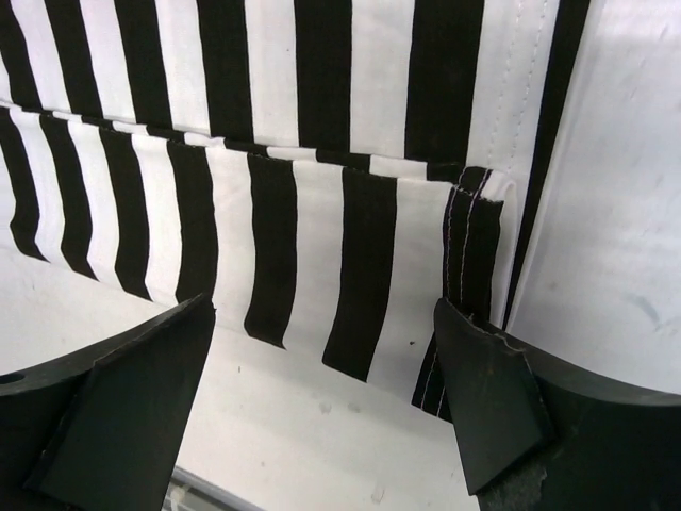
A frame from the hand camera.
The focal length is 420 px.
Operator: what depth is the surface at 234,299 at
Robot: 190 millimeters
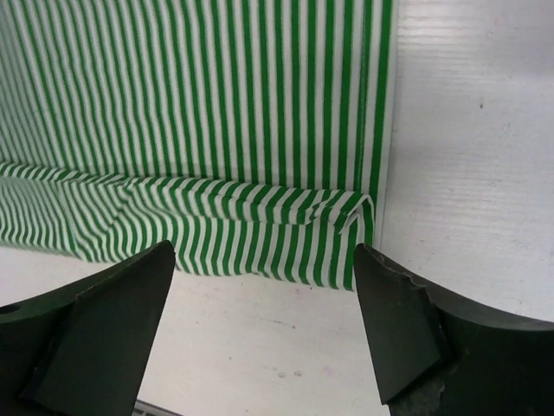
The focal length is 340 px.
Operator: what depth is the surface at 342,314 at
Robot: 245 millimeters
